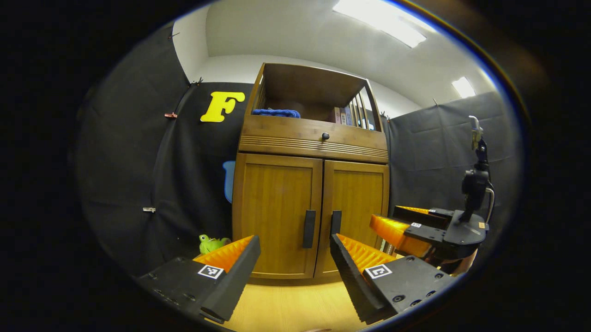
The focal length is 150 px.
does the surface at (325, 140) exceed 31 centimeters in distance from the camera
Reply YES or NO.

YES

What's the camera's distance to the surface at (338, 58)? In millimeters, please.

Maybe 1518 millimeters.

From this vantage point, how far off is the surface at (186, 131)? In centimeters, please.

It's about 81.8 centimeters away.

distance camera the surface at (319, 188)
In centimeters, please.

The surface at (319, 188) sits about 47.3 centimeters away.

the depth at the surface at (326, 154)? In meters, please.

The surface at (326, 154) sits about 0.491 meters away.

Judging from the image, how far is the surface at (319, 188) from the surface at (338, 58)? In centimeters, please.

About 221.8 centimeters.

